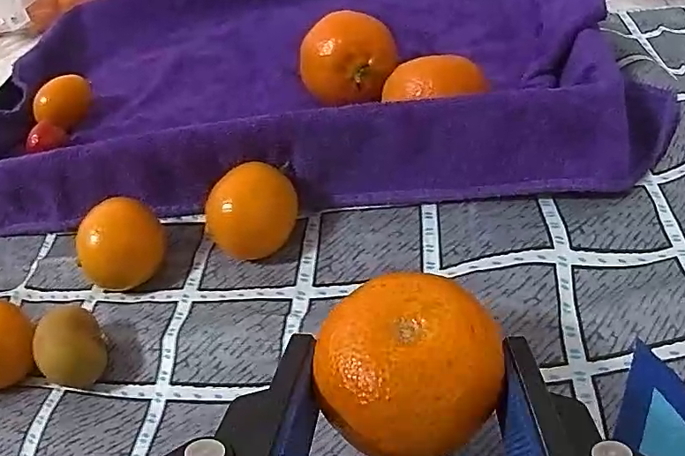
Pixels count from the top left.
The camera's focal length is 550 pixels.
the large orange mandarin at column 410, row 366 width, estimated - 3.8 cm
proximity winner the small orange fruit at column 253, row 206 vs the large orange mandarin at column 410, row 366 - the large orange mandarin
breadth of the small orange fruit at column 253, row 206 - 3.3 cm
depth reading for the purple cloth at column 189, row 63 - 29.5 cm
